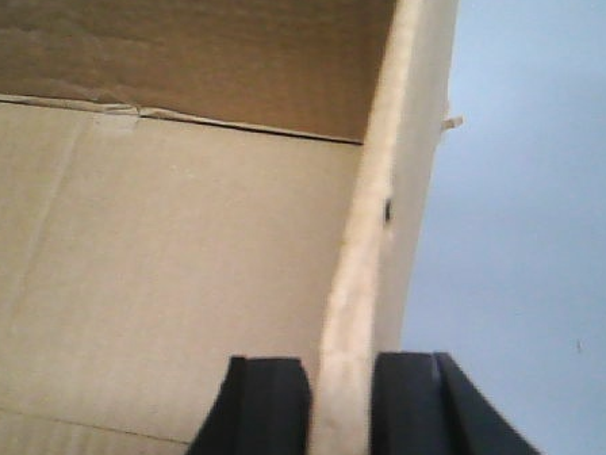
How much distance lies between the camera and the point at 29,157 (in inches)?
13.66

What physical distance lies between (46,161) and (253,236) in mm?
115

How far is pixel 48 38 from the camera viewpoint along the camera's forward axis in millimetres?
306

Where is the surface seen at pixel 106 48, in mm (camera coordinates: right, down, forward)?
(-88, -80, 305)

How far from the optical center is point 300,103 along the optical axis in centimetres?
31.2

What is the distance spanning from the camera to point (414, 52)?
0.119 meters

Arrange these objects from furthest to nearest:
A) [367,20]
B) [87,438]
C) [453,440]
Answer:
[87,438], [367,20], [453,440]

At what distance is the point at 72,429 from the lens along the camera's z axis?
0.961ft

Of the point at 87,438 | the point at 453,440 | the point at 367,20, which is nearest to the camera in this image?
the point at 453,440

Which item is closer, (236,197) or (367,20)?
(367,20)

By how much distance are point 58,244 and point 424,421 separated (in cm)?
27.2

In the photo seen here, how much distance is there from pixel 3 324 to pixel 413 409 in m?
0.269

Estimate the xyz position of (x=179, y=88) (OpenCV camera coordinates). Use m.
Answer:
(-0.059, -0.067, 0.324)

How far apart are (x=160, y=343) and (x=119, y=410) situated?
0.106 ft

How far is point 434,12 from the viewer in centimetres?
14.5

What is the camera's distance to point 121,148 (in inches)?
13.57

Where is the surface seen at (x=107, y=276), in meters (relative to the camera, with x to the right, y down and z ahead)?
(-0.091, 0.023, 0.317)

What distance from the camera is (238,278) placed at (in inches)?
12.27

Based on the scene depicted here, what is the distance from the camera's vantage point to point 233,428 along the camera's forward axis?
0.090 meters

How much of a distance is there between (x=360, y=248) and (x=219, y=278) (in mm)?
219

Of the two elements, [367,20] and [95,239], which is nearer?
[367,20]

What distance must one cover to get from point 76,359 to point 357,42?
0.184 metres

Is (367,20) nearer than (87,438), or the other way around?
(367,20)
